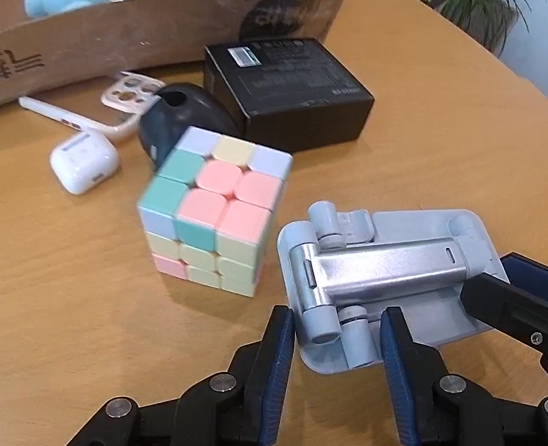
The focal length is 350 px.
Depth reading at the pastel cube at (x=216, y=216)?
About 14.8 cm.
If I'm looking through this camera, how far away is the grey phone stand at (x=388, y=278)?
About 12.5 cm.
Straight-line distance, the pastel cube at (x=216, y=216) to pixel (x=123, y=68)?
About 21.0 cm.
